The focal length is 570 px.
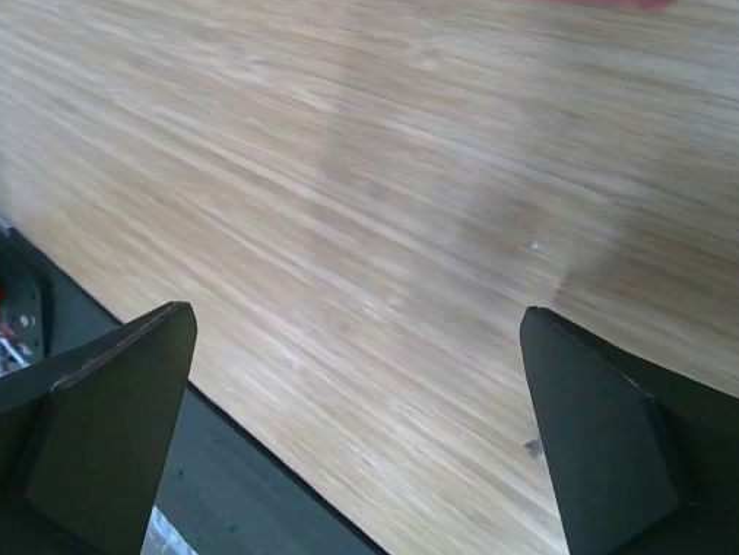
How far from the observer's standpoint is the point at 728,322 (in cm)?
13.5

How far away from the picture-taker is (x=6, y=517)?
75 millimetres

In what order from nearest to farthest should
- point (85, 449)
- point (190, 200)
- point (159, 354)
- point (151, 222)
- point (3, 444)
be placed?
point (3, 444)
point (85, 449)
point (159, 354)
point (190, 200)
point (151, 222)

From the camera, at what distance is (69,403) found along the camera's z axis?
8.9 centimetres

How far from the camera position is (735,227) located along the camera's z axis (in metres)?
0.128

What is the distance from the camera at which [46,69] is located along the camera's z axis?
0.326 meters

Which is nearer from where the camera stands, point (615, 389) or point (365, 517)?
point (615, 389)

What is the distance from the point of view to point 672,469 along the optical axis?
0.080 m

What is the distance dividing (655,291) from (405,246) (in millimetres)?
77

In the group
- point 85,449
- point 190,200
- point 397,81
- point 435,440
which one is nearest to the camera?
point 85,449

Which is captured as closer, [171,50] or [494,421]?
[494,421]

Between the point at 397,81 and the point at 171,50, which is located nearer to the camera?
the point at 397,81

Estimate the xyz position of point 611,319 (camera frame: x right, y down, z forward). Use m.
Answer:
(0.064, 0.011, 0.152)

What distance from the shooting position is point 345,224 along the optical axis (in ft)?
0.673

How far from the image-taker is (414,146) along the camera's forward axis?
178 millimetres

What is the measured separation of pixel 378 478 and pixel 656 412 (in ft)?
0.524

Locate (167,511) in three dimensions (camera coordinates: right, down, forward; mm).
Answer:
(-123, 142, 350)

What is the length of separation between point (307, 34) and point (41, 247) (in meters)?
0.295

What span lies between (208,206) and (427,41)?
13.3 cm

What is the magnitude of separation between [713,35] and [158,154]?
231 millimetres

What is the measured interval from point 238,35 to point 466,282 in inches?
5.12

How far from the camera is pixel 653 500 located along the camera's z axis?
0.278 ft

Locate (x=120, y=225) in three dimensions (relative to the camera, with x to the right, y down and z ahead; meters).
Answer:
(-0.138, -0.029, 0.312)
